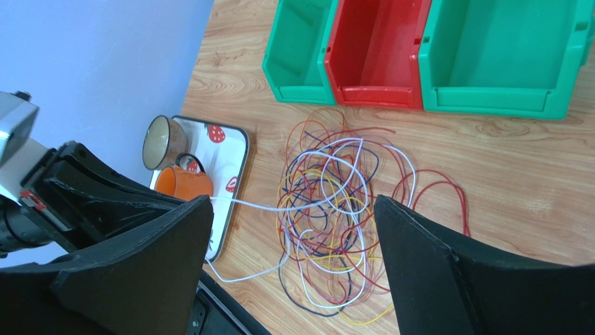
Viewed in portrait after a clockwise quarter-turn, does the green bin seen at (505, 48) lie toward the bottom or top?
bottom
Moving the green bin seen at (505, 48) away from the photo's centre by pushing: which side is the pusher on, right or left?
left
